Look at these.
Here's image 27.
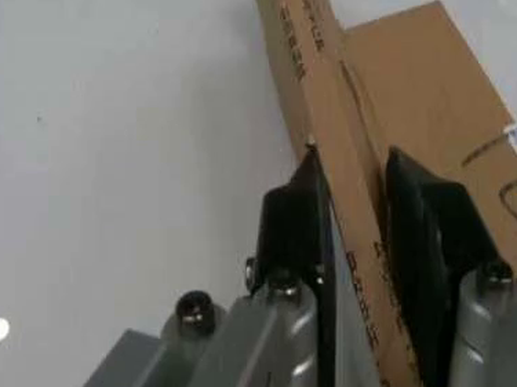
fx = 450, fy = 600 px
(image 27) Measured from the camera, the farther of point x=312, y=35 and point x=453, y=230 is point x=312, y=35.
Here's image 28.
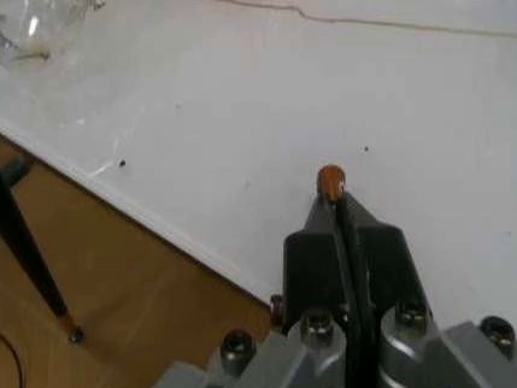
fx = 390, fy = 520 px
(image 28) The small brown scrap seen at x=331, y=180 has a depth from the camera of 0.130 m.
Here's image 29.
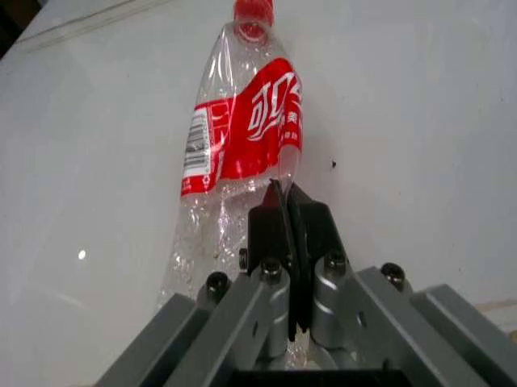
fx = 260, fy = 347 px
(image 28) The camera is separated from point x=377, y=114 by 0.156 m.
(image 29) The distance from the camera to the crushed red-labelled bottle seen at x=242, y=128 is 0.150 m.
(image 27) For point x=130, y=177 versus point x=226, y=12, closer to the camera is point x=130, y=177.
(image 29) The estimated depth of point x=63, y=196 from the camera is 0.204 m.
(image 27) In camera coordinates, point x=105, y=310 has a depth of 0.149 m.
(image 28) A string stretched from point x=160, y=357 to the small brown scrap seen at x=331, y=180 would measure 0.895 m.
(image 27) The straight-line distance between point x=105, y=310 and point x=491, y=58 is 0.173 m.
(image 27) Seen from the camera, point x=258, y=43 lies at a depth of 0.198 m.
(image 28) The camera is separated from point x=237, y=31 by 0.198 m.
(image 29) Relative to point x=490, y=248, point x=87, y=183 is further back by 0.090 m.
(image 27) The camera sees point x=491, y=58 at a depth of 0.188 m.
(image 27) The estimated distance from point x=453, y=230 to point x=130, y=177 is 0.119 m.
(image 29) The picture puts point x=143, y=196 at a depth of 0.179 m.
